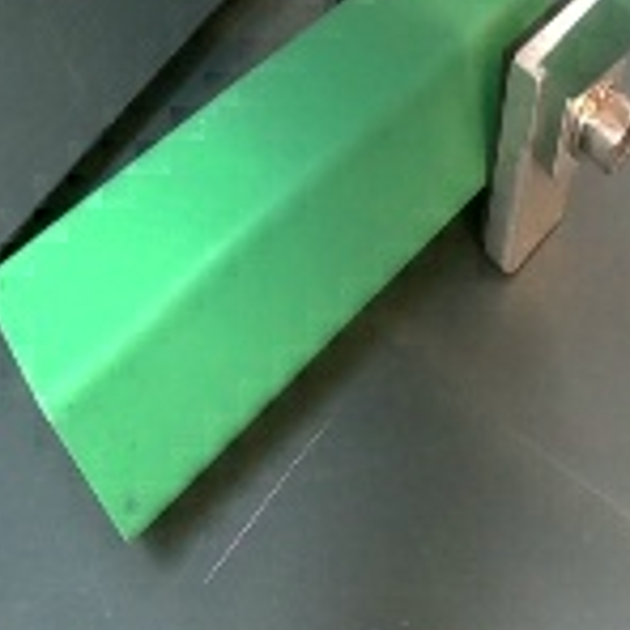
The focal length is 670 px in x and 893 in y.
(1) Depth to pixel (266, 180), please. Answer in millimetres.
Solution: 118 millimetres.
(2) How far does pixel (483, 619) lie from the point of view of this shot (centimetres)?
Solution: 10.8 centimetres.
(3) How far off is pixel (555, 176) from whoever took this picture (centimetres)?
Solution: 13.0 centimetres.
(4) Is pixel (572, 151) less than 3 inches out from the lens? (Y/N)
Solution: N.
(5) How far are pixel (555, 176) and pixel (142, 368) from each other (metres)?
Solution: 0.083 metres.
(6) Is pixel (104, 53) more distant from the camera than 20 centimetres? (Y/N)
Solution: N.
